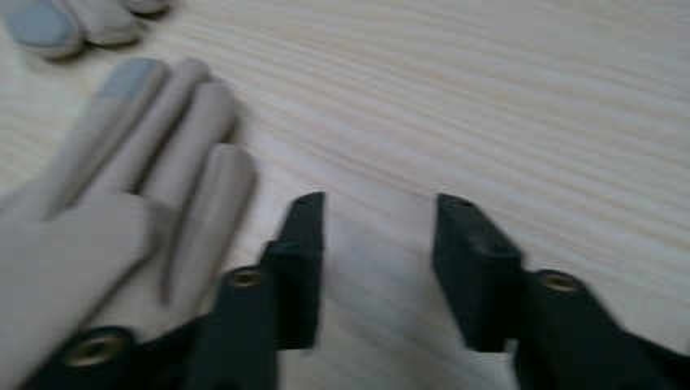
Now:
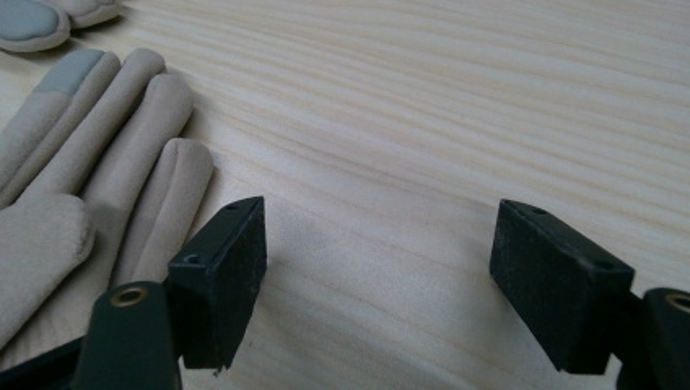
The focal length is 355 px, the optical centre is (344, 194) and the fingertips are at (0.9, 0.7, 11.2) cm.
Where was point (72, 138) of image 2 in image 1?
[132, 142]
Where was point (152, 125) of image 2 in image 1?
[199, 132]
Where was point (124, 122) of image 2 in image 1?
[173, 127]
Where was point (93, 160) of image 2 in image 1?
[147, 162]
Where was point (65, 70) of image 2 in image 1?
[122, 77]
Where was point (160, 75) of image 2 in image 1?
[205, 83]
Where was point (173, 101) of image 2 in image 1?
[218, 109]
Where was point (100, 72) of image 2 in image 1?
[152, 79]
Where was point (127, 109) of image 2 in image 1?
[177, 115]
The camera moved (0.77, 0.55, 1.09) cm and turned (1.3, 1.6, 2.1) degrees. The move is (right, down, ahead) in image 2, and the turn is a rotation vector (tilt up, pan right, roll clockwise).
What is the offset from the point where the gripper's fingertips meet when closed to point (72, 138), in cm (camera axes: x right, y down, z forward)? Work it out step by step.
In image 1: (132, 142)
Lens distortion: small
Without the rotation = (132, 142) rotated by (-1.3, -1.6, -2.1) degrees = (117, 157)
Parallax in x = 117 - 72 = 45 px
Pixels from centre = 117 - 344 = -227 px
Depth = (focal length * move right - pixels from centre * move ahead) / parallax = (355 * 0.77 - (-227) * 1.09) / 45 = (273.35 - (-247.43)) / 45 = 520.78 / 45 = 11.6 cm
Right of the camera = (x - centre x) * depth / focal length = (72 - 344) * 11.6 / 355 = -8.9 cm
Down from the camera = (y - centre y) * depth / focal length = (138 - 194) * 11.6 / 355 = -1.8 cm
Offset = (right, down, depth) - fingertips = (-8.9, -1.8, 11.6) - (0.9, 0.7, 11.2) = (-9.8, -2.5, 0.4) cm
Would closing now pinch that exact spot? no
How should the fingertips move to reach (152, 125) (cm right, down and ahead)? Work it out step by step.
In image 1: (199, 132)
Lens distortion: small
Without the rotation = (199, 132) rotated by (-1.3, -1.6, -2.1) degrees = (186, 145)
Parallax in x = 186 - 152 = 34 px
Pixels from centre = 186 - 344 = -158 px
Depth = (focal length * move right - pixels from centre * move ahead) / parallax = (355 * 0.77 - (-158) * 1.09) / 34 = (273.35 - (-172.22)) / 34 = 445.57 / 34 = 13.1 cm
Right of the camera = (x - centre x) * depth / focal length = (152 - 344) * 13.1 / 355 = -7.1 cm
Down from the camera = (y - centre y) * depth / focal length = (125 - 194) * 13.1 / 355 = -2.5 cm
Offset = (right, down, depth) - fingertips = (-7.1, -2.5, 13.1) - (0.9, 0.7, 11.2) = (-8.0, -3.2, 1.9) cm
Would closing now pinch that exact spot? no
